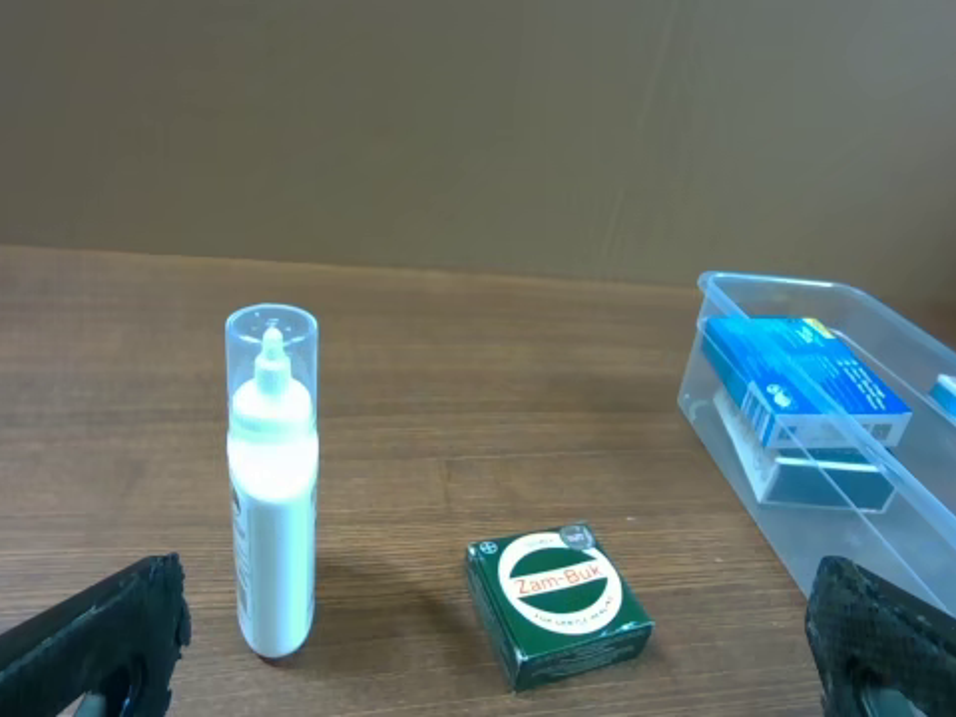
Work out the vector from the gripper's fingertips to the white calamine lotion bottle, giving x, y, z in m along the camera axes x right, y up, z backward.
(-0.072, 0.043, -0.111)

